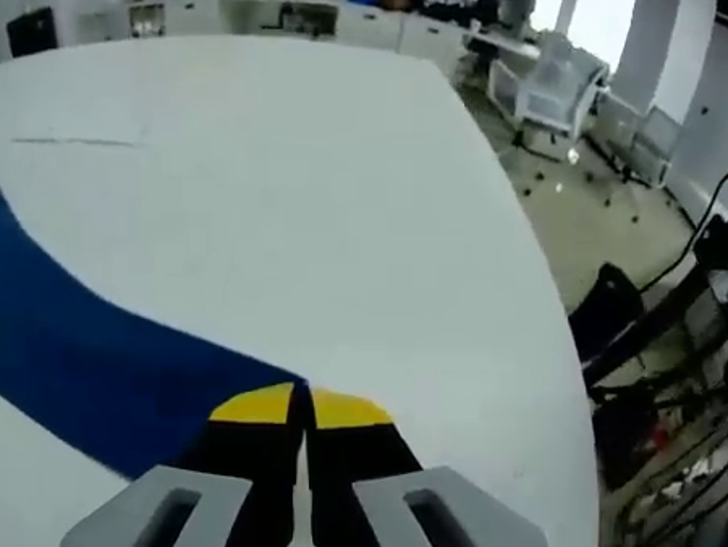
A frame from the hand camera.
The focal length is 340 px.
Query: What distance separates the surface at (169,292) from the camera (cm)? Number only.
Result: 22.2
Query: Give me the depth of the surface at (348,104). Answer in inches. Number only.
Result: 19.1
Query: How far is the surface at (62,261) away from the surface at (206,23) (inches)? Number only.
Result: 89.0
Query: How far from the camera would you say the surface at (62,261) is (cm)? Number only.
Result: 20.8
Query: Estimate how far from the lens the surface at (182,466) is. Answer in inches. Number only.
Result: 2.4
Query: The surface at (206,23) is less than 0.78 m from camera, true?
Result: No.
